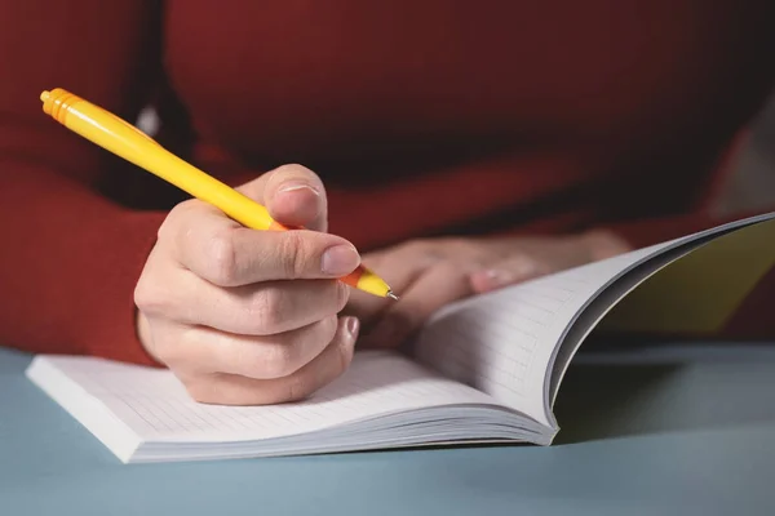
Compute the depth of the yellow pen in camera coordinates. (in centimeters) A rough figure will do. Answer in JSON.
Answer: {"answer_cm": 46}
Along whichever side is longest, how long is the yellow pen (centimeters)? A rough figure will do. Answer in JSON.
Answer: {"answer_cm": 14}
